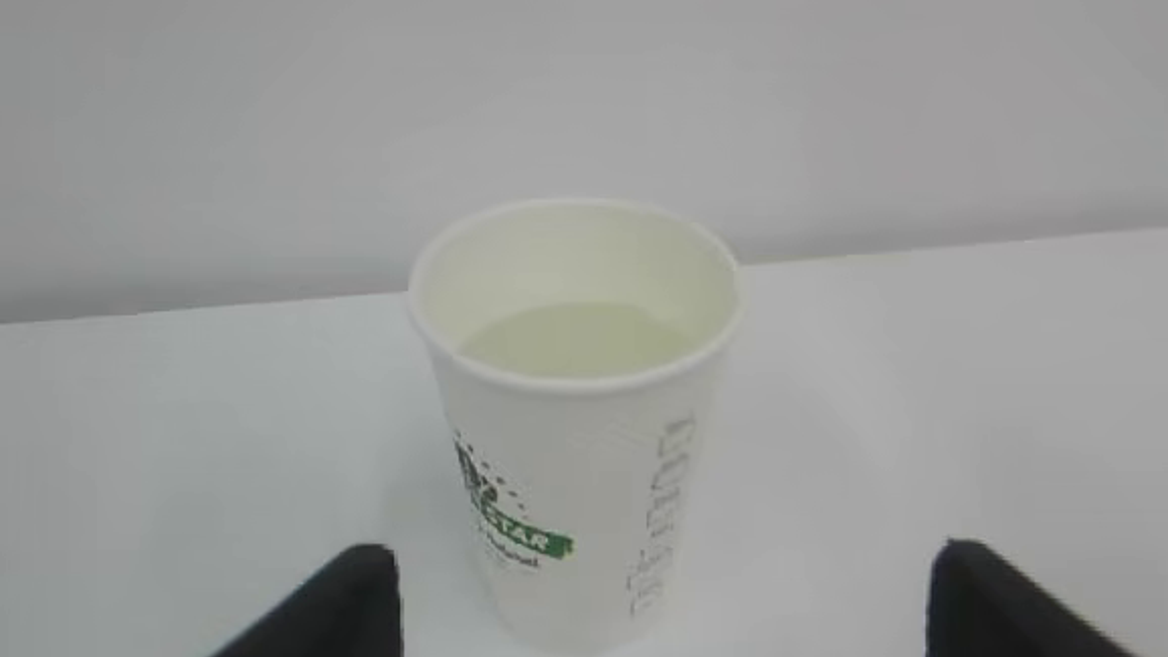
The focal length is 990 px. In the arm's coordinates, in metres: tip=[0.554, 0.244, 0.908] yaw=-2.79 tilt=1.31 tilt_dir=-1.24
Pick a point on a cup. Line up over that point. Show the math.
Cup: at (576, 488)
Going straight down, the gripper lands: below the image
Offset right in the image ≈ -0.015 m
Offset up in the image ≈ 0.102 m
Image right, in the arm's axes = (cos(yaw), sin(yaw)) = (cos(-2.79), sin(-2.79)) = (-0.939, -0.344)
Image up, in the arm's axes = (-sin(yaw), cos(yaw)) = (0.344, -0.939)
Move = offset right * image right + offset up * image up = -0.015 * (-0.939, -0.344) + 0.102 * (0.344, -0.939) = (0.049, -0.091) m
Goal = tip + move = (0.554, 0.244) + (0.049, -0.091) = (0.603, 0.153) m
Distance to move = sqrt(0.049^2 + (-0.091)^2) = 0.103 m
Already lined up (within 0.02 m)? 0.103 >= 0.02, so no
